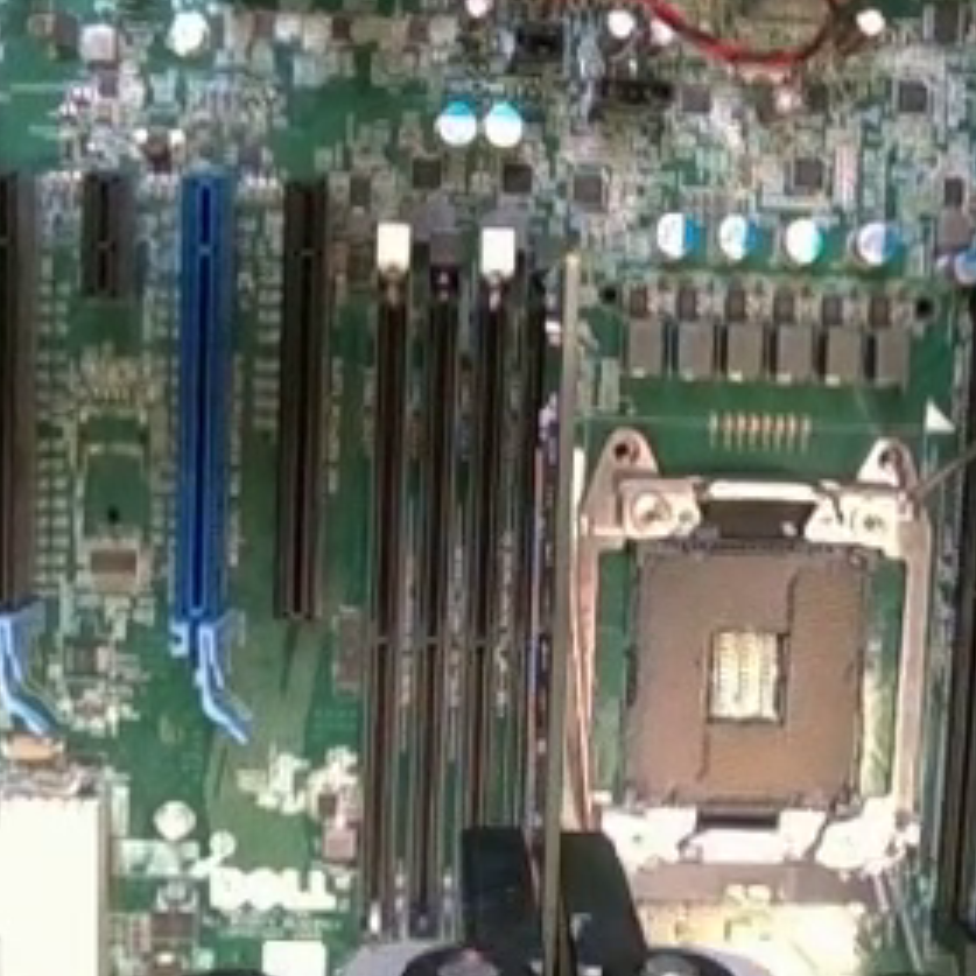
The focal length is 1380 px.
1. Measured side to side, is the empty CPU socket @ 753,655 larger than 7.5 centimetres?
no
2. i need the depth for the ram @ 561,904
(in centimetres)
roughly 13.7 centimetres
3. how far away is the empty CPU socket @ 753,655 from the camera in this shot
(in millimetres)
roughly 293 millimetres
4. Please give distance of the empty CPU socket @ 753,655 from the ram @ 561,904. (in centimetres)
roughly 16.6 centimetres
